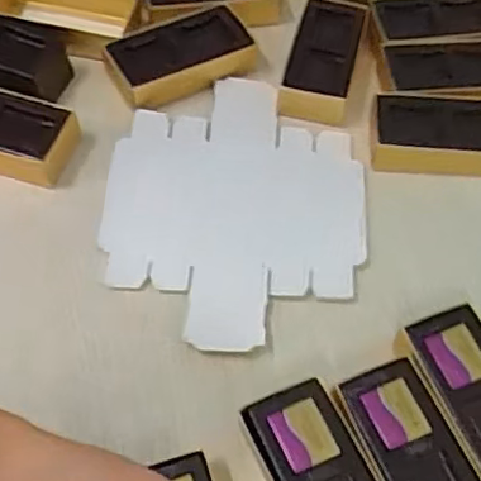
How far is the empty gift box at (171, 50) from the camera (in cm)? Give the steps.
Edges: (113, 81), (247, 28)
Actual size: about 11.9 cm
Size in the image = sqrt((247 - 113)^2 + (81 - 28)^2) = 144 px
Focal length: about 750 px
Depth = focal length * actual size / size in the image = 750 * 11.9 / 144 = 62.0 cm
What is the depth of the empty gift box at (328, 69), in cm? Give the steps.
Edges: (335, 0), (308, 121)
Actual size: about 10.2 cm
Size in the image = sqrt((335 - 308)^2 + (121 - 0)^2) = 124 px
Depth = focal length * actual size / size in the image = 750 * 10.2 / 124 = 61.7 cm
